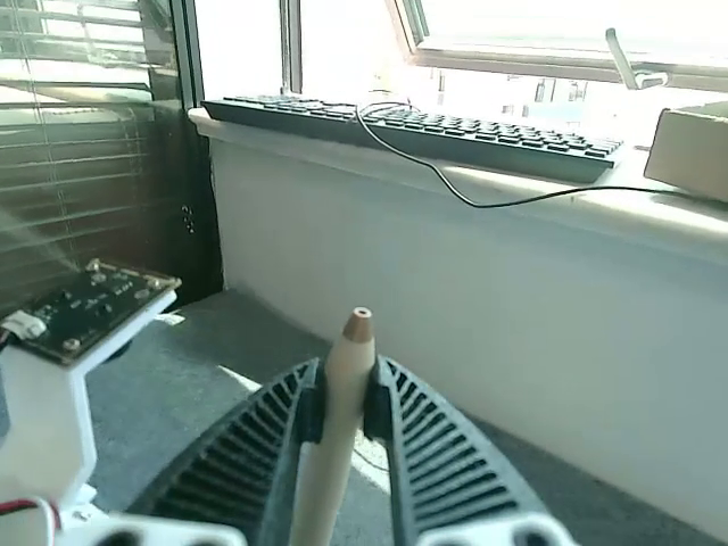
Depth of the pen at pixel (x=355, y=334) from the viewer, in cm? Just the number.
12.7

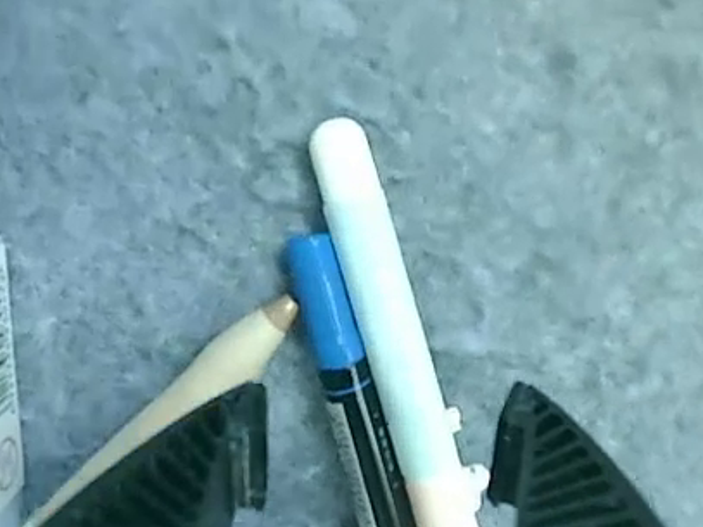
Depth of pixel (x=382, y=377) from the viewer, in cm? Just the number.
15.3

